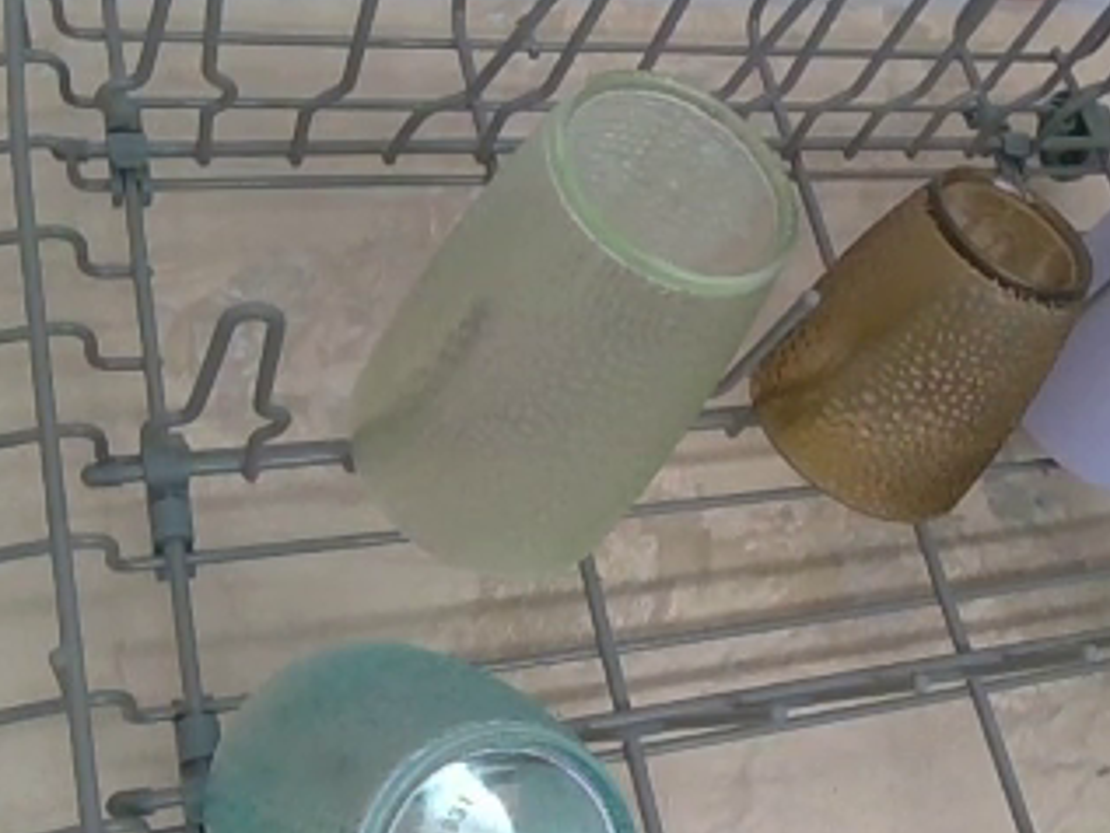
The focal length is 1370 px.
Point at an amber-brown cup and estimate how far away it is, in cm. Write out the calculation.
Position in the image: (894, 393)
Edge pixels: (820, 489), (1031, 196)
Span in pixels = √((1031 - 820)² + (489 - 196)²) = 361 px
Real span ≈ 9.7 cm
Distance from the camera = focal length × real span / span in pixels = 1370 × 9.7 / 361 = 36.8 cm
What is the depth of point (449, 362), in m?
0.312
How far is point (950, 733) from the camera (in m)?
0.429
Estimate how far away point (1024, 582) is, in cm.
45.7
